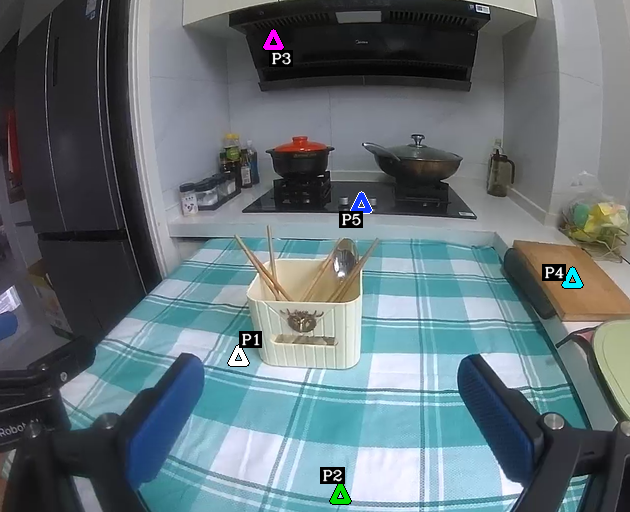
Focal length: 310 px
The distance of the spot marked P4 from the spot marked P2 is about 57 centimetres.
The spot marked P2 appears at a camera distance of 26 centimetres.
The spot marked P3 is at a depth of 95 centimetres.
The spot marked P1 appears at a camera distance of 48 centimetres.
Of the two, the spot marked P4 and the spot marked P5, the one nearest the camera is the spot marked P4.
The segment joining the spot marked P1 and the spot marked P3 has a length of 109 centimetres.
